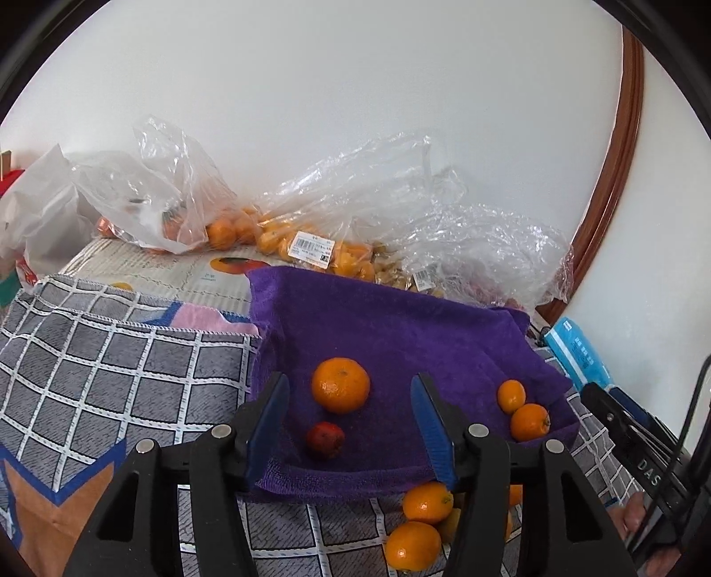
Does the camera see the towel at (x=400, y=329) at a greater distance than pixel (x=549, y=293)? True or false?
false
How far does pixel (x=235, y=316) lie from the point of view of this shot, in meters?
It's roughly 0.24 m from the lens.
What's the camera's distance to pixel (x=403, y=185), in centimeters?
I'd say 36 cm.
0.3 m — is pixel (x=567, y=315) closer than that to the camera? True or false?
false
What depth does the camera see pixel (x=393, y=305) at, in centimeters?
Pixel (x=393, y=305) sits about 30 cm away.
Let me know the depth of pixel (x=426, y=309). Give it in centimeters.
Looks like 32 cm.
